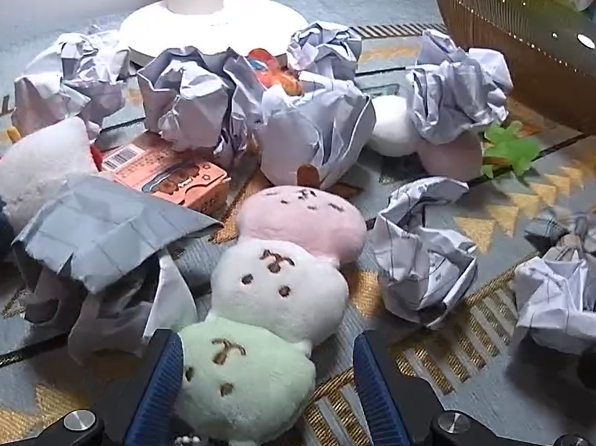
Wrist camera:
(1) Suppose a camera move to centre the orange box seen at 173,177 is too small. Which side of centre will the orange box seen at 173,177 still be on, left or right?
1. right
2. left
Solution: 2
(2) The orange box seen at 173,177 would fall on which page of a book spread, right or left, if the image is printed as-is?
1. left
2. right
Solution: 1
